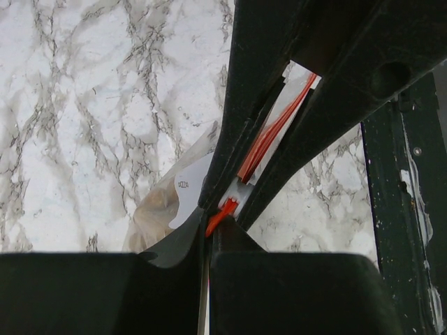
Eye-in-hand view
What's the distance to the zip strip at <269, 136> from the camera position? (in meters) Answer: 0.117 m
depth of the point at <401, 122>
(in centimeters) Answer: 41.5 cm
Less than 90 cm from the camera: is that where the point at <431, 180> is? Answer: yes
